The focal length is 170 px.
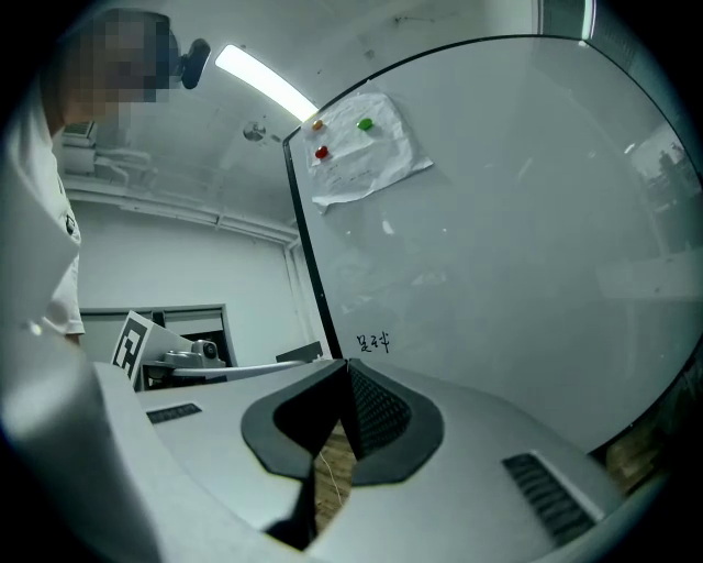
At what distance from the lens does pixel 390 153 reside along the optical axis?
0.23 metres

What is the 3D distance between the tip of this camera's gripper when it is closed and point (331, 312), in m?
0.16

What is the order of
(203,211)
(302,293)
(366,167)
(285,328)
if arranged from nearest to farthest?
(366,167)
(203,211)
(285,328)
(302,293)

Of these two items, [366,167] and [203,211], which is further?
[203,211]

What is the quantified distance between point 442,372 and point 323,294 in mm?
210

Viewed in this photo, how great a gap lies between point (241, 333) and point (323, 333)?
4.086 ft

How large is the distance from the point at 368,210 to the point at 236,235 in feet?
8.73

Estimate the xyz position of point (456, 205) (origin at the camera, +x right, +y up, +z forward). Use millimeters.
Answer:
(135, 95, 181)

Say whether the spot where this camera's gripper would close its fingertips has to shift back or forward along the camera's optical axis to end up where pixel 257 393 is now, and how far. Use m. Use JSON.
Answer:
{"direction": "back", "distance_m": 0.053}

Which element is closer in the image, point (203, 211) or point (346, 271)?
point (346, 271)

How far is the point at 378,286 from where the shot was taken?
0.752 feet

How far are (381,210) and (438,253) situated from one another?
0.10 m

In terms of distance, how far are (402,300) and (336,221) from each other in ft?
0.54

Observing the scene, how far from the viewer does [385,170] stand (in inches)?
9.02

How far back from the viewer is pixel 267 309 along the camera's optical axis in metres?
2.22

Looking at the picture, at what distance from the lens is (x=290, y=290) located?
268.4 cm

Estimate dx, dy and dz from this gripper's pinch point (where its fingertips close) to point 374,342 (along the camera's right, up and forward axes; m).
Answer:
(0.040, -0.038, 0.121)

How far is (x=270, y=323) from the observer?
2.18 meters

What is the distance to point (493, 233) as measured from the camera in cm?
16.0

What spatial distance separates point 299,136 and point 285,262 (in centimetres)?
267.3

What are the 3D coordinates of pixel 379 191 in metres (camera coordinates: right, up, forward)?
(0.043, 0.133, 0.233)

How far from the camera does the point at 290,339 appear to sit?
2341 millimetres

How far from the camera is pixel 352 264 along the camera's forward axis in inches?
9.86

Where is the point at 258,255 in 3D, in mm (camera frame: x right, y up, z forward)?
(-1454, 372, 2398)

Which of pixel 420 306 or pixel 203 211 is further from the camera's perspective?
pixel 203 211

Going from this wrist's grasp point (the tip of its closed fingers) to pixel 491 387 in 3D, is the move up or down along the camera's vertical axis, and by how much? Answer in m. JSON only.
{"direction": "down", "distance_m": 0.082}

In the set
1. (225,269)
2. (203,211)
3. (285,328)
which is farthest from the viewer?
(285,328)
